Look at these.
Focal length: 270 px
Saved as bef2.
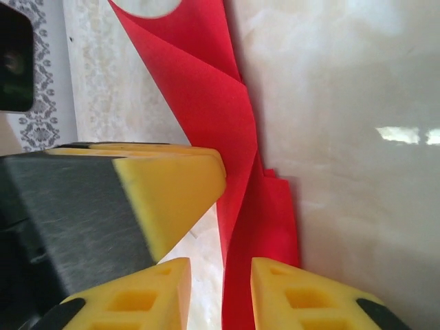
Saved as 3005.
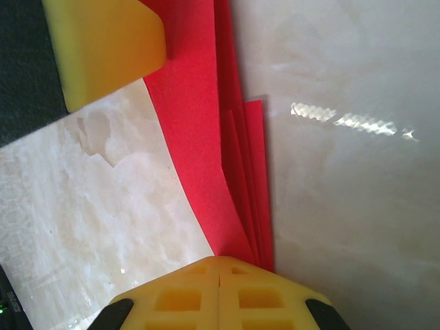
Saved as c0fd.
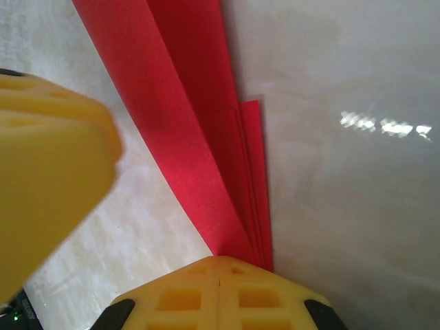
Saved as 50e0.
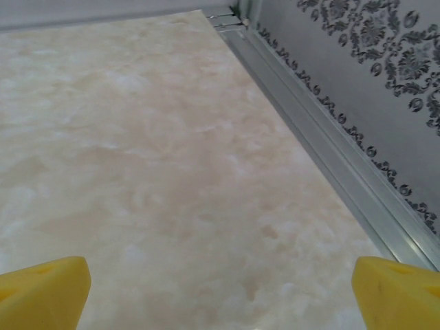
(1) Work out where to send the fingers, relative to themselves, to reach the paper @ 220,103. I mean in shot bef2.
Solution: Left: 0.0 cm, up: 4.7 cm, forward: 4.6 cm
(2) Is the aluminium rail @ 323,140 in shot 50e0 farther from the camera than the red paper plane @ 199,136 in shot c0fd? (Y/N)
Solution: Y
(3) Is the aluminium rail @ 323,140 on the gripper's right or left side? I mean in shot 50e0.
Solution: Right
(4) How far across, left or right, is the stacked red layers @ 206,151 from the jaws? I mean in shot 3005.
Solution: Left: 0.5 cm
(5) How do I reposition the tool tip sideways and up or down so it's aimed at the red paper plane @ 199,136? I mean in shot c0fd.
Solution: Left: 0.7 cm, up: 4.6 cm
